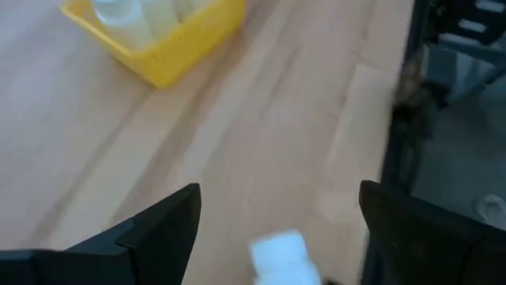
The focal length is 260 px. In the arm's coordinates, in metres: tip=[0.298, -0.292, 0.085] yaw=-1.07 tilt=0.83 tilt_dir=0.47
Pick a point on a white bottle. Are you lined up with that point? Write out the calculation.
White bottle: at (120, 14)
Spot straight below the gripper: (264, 227)
Error right in the image ≈ -0.127 m
Error up in the image ≈ 0.172 m
Image right, in the arm's axes = (cos(yaw), sin(yaw)) = (cos(-1.07), sin(-1.07)) = (0.480, -0.877)
Image up, in the arm's axes = (-sin(yaw), cos(yaw)) = (0.877, 0.480)
Move = error right × image right + error up × image up = -0.127 × (0.480, -0.877) + 0.172 × (0.877, 0.480) = (0.090, 0.194) m
New position = tip + move = (0.298, -0.292) + (0.090, 0.194) = (0.388, -0.098) m
Distance to move = √(0.090² + 0.194²) = 0.214 m
Lined up (within 0.02 m)? 0.214 ≥ 0.02, so no
